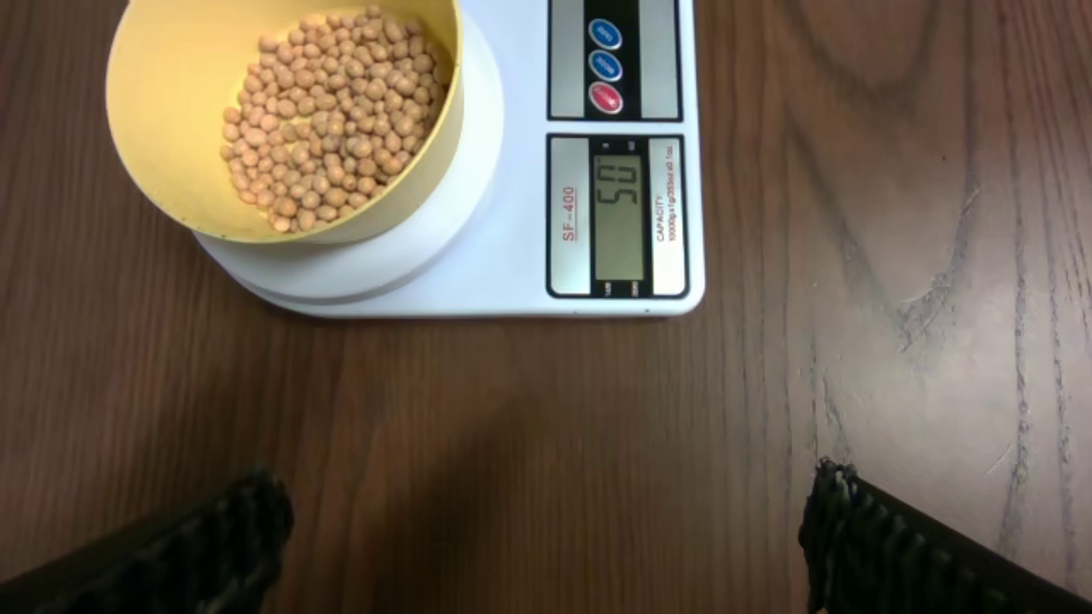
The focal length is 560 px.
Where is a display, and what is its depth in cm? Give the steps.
Pixel: (620, 237)
Edge pixels: (617, 155), (620, 280)
Size in the image = sqrt((620 - 617)^2 + (280 - 155)^2) = 125 px
Actual size ≈ 5.1 cm
Depth = focal length * actual size / size in the image = 560 * 5.1 / 125 = 22.8 cm
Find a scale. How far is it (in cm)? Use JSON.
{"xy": [551, 231], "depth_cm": 21.6}
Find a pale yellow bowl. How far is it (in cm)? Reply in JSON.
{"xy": [183, 52], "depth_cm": 19.5}
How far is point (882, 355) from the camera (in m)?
0.211
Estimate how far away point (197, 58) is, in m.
0.200
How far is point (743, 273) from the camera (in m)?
0.223
